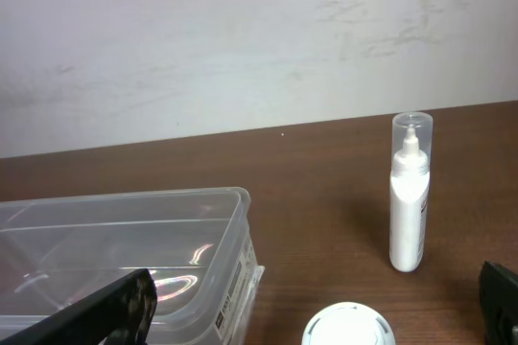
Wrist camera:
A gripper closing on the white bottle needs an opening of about 3 cm.
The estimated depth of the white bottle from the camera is 25 cm.
